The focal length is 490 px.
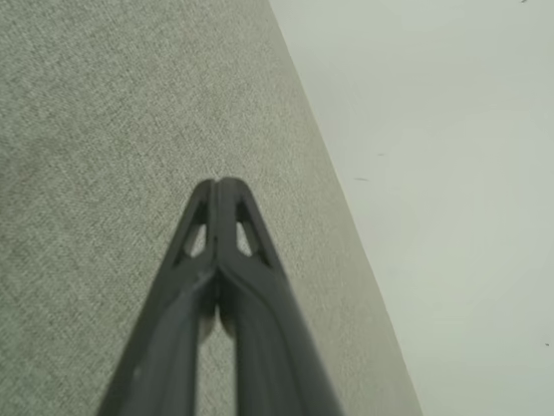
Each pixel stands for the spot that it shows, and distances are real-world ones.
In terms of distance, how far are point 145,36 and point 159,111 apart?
0.106 feet

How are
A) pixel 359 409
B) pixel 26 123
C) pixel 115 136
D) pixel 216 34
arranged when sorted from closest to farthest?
pixel 26 123, pixel 115 136, pixel 216 34, pixel 359 409

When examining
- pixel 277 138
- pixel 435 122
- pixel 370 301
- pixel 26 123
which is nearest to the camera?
pixel 26 123

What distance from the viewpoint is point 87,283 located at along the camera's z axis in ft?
0.467

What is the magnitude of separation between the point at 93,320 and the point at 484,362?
807 millimetres

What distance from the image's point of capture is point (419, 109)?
0.632 metres

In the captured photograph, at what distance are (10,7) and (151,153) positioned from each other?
0.070 meters

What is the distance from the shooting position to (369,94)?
2.061 feet

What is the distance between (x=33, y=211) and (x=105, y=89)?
55 millimetres

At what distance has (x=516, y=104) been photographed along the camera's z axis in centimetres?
61.6

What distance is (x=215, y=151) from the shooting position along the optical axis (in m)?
0.225

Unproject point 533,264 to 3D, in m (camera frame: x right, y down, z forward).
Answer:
(0.342, 0.076, 0.700)

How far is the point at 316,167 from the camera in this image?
37.8 cm

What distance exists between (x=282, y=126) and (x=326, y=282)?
11.1 cm

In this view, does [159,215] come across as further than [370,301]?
No

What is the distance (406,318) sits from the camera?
0.826 meters

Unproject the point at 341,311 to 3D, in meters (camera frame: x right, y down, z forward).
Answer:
(0.045, 0.076, 0.364)

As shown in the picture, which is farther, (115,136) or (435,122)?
(435,122)

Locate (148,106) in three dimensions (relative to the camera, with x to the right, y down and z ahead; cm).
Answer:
(-5.0, -3.9, 18.3)

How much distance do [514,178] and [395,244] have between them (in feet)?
0.604

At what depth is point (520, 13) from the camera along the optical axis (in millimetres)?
559

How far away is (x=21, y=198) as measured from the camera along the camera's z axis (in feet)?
0.409

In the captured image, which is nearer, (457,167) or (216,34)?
(216,34)
